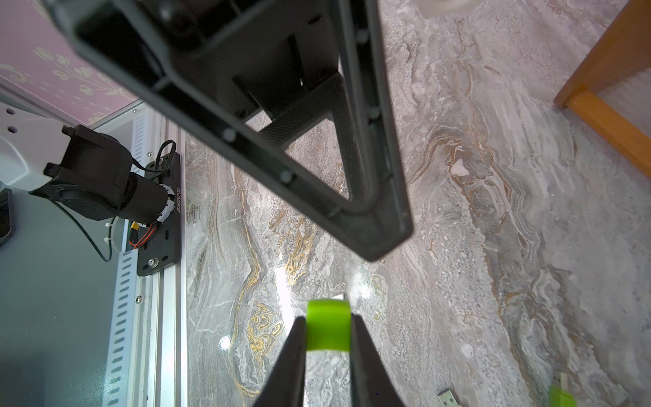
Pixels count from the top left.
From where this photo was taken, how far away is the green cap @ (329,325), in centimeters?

roughly 8.9cm

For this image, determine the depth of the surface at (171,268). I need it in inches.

roughly 13.4in

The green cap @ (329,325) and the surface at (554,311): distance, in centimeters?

roughly 23.8cm

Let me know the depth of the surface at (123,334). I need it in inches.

roughly 12.6in

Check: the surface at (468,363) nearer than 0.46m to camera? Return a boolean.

true

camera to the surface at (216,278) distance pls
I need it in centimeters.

roughly 31.1cm

